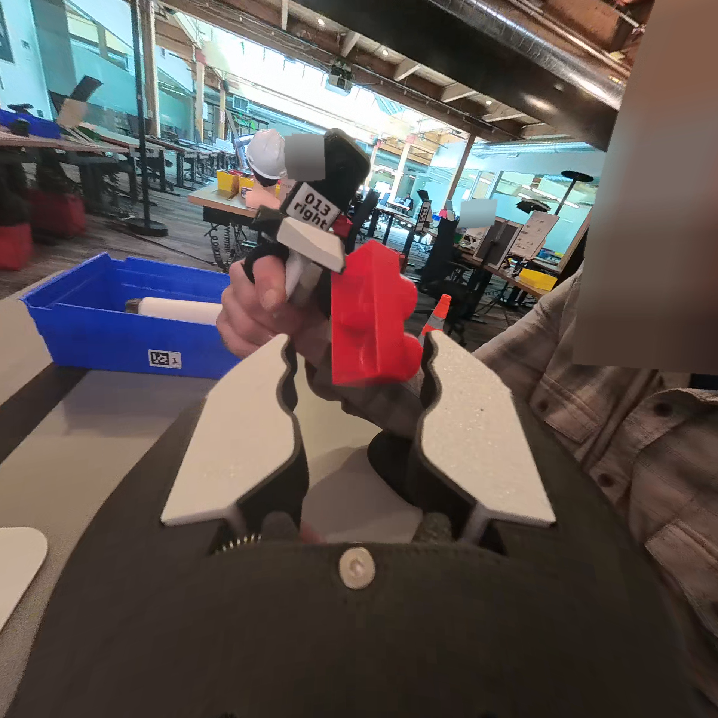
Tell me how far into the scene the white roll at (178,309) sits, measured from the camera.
The camera sees the white roll at (178,309) at a depth of 48.0cm.

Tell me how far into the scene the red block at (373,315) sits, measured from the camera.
The camera sees the red block at (373,315) at a depth of 13.6cm.

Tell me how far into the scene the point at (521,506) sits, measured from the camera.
The camera sees the point at (521,506) at a depth of 6.2cm.

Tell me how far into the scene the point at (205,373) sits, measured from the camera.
The camera sees the point at (205,373) at a depth of 46.1cm.

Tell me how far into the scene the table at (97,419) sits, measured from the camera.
The camera sees the table at (97,419) at a depth of 35.8cm.

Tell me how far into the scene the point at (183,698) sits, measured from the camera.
The camera sees the point at (183,698) at a depth of 3.7cm.

